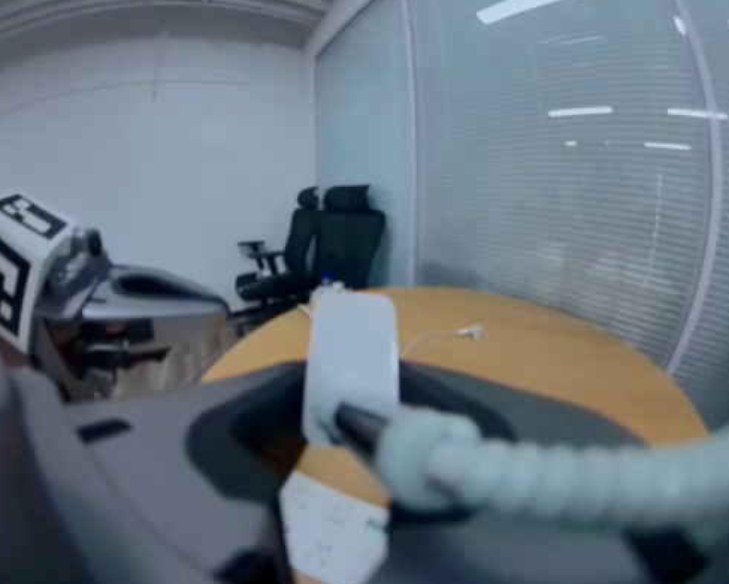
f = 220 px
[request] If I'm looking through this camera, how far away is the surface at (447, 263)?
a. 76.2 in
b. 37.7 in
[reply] b
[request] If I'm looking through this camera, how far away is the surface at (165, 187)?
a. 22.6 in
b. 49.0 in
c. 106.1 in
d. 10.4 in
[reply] b
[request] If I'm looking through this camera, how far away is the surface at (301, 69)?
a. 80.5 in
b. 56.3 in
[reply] b
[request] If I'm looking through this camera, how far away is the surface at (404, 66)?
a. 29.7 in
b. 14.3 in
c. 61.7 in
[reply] a
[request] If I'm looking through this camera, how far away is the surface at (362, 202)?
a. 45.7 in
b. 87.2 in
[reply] a
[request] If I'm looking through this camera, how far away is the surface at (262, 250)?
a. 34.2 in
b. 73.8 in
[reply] b
